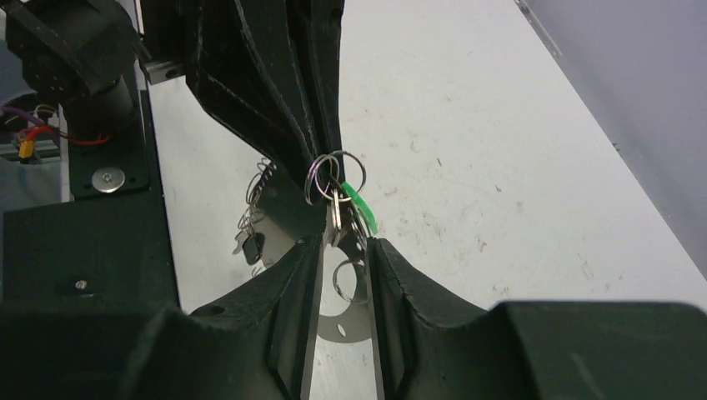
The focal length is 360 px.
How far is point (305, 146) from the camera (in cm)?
15.2
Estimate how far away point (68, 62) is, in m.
0.280
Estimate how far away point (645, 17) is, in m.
0.584
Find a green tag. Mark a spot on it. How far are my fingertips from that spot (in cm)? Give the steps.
Where the fingertips would meet: pixel (343, 244), depth ≈ 14.9 cm
Green tag: pixel (359, 203), depth ≈ 15.9 cm
Ahead = object depth − fingertip depth = 15.9 − 14.9 = 1.0 cm
Right of the fingertips ≈ 0.7 cm
Down from the fingertips ≈ -1.6 cm
Straight-line distance = √(ahead² + right² + down²) = √(1.0² + 0.7² + (-1.6)²) = 2.0 cm
